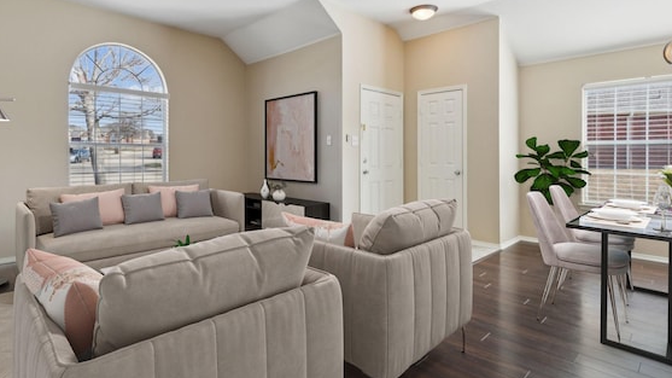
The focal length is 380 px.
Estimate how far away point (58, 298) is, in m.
1.11
